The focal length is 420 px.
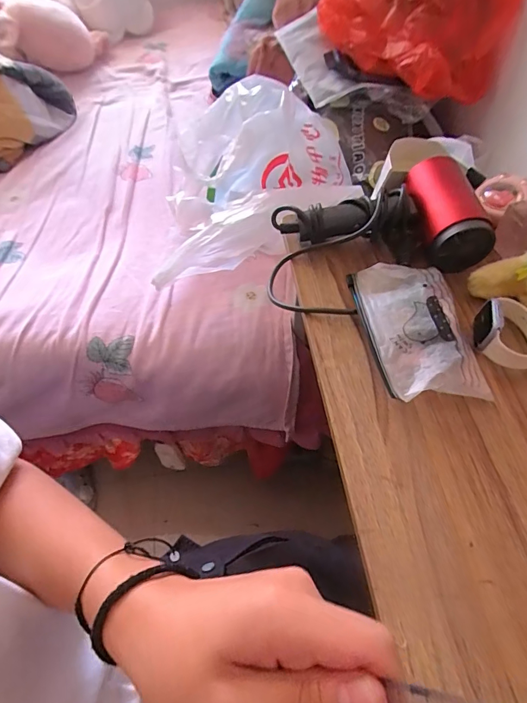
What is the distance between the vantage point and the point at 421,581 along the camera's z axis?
11.78 inches

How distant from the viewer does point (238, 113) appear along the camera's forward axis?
2.397 feet

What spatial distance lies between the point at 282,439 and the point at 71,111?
39.86 inches

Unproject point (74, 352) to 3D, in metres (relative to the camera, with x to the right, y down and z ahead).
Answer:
(-0.291, 0.002, 0.652)

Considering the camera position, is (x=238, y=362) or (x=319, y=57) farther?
(x=319, y=57)

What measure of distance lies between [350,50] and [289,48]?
14.4 cm

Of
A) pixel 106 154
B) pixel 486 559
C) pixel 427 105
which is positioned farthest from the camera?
pixel 106 154

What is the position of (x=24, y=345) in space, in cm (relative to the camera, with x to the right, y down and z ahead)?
(-37.0, -1.0, 65.3)

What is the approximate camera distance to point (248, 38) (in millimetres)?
1082

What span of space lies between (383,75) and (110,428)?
0.922m

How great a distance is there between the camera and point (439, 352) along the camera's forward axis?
388 millimetres

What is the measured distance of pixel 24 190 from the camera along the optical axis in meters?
0.919

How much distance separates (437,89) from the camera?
0.865 metres

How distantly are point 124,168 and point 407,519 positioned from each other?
0.929 m

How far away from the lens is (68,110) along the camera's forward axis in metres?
1.086

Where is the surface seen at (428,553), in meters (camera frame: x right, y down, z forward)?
(0.122, 0.149, 0.311)

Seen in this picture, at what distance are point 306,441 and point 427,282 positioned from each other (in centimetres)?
39.3

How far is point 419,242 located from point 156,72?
1076mm

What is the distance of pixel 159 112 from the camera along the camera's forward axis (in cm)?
108.3

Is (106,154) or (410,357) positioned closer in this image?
(410,357)

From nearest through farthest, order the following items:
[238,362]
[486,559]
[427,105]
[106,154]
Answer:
[486,559] < [238,362] < [427,105] < [106,154]

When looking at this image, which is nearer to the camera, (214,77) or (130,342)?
(130,342)

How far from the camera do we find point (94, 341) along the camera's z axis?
0.655 m
